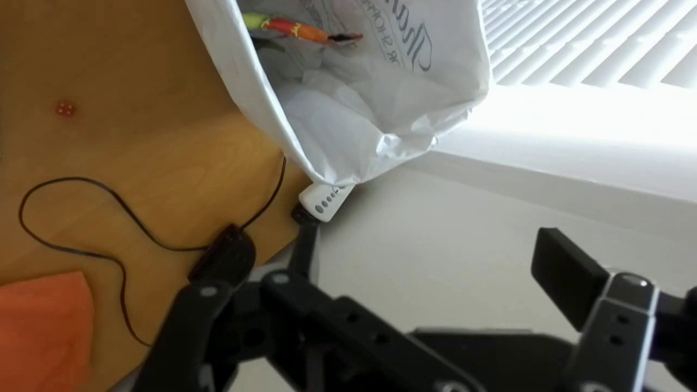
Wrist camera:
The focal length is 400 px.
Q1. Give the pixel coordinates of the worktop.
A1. (152, 136)

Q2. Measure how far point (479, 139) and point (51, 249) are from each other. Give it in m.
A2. 0.563 m

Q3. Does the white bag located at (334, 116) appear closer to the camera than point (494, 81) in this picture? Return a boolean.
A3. True

